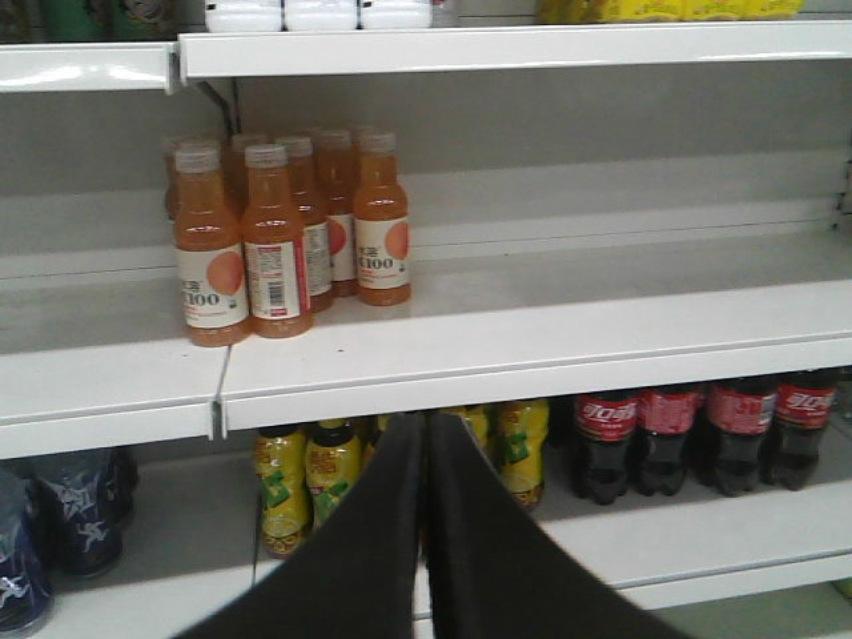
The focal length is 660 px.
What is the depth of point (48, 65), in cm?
46.1
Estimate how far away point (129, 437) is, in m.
0.576
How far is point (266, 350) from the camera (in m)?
0.671
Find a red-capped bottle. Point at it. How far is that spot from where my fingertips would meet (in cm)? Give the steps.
Where the fingertips would meet: pixel (423, 464), depth ≈ 12.0 cm
Red-capped bottle: pixel (806, 392), depth ≈ 84.4 cm
Forward = object depth - fingertip depth = 84.4 - 12.0 = 72.4 cm
Right of the fingertips ≈ 48.8 cm
Down from the fingertips ≈ 8.7 cm
Total distance = sqrt(forward^2 + right^2 + down^2) = sqrt(72.4^2 + 48.8^2 + 8.7^2) = 87.7 cm
